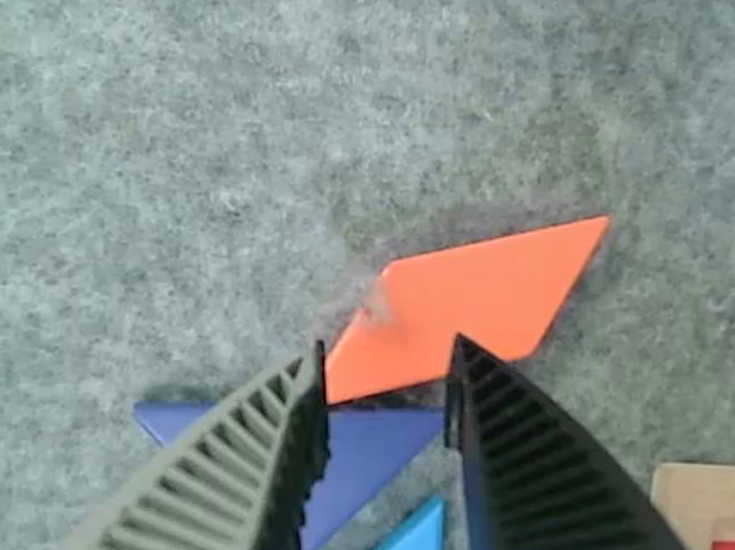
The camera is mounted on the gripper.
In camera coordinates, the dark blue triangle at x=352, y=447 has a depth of 15 cm.
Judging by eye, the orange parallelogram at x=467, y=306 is 16 cm from the camera.
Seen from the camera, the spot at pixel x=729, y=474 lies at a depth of 16 cm.
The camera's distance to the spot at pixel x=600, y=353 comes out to 17 cm.
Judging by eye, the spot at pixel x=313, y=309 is 16 cm from the camera.
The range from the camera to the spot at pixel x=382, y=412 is 16 cm.
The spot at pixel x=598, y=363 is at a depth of 17 cm.
